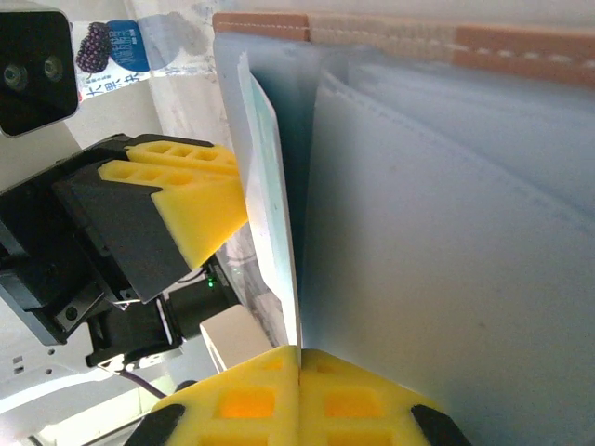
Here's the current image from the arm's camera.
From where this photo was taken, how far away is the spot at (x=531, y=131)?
Approx. 4.5 centimetres
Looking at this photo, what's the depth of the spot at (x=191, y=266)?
Approx. 14.5 centimetres
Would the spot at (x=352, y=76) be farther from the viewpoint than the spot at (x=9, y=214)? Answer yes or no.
No
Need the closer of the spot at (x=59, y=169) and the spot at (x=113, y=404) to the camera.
The spot at (x=59, y=169)
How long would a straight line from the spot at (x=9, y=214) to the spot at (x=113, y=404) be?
Approx. 321.8 centimetres
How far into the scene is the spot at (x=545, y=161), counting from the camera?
Approx. 4.4 centimetres
